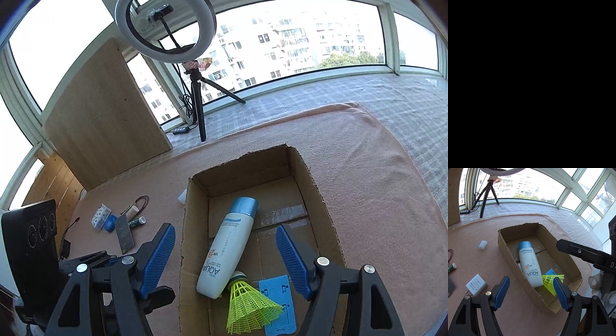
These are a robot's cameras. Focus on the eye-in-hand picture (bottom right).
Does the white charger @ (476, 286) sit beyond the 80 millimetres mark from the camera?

yes

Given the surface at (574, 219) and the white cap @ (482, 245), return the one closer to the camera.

the white cap @ (482, 245)

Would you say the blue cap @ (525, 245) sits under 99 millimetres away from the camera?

no

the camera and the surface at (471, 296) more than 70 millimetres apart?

yes

